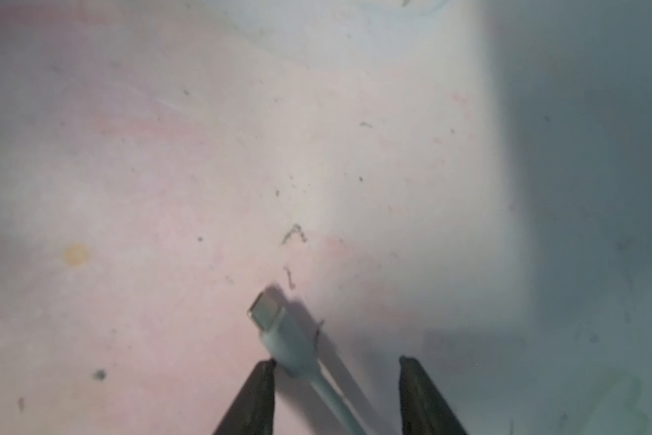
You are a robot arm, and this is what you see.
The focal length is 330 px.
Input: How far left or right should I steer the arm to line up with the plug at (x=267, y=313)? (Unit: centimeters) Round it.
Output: left by 2 cm
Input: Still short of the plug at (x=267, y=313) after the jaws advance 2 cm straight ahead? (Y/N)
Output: N
